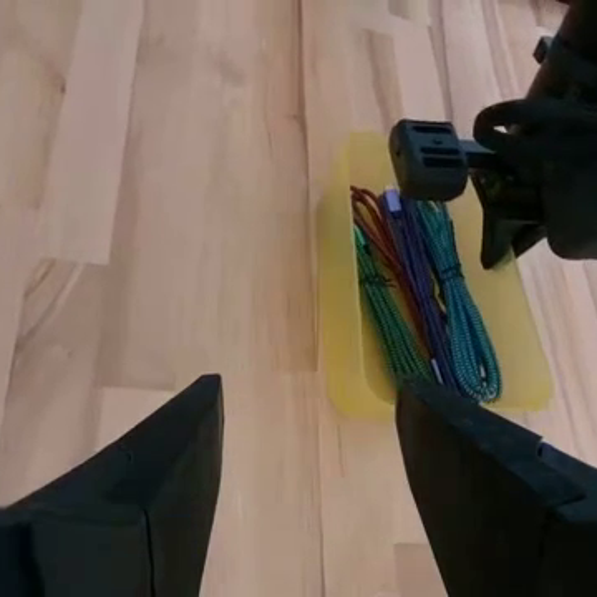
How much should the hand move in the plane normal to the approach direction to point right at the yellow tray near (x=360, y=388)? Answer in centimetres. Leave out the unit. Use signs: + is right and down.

[5.2, 12.4]

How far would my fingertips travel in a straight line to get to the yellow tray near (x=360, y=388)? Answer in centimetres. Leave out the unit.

25.7

